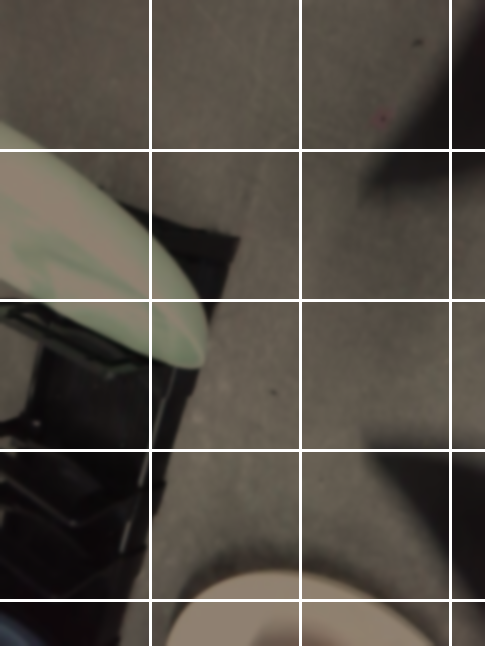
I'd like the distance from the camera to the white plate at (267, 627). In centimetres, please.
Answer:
32 centimetres
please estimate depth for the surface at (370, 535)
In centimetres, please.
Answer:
29 centimetres
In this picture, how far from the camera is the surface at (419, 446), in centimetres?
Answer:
27 centimetres
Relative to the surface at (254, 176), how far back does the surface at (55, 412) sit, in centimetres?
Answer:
8 centimetres
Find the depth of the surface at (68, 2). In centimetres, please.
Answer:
34 centimetres
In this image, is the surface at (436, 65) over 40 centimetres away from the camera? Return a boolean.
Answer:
false
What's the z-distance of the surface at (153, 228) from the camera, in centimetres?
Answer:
25 centimetres
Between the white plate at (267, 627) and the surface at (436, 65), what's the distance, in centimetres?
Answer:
33 centimetres
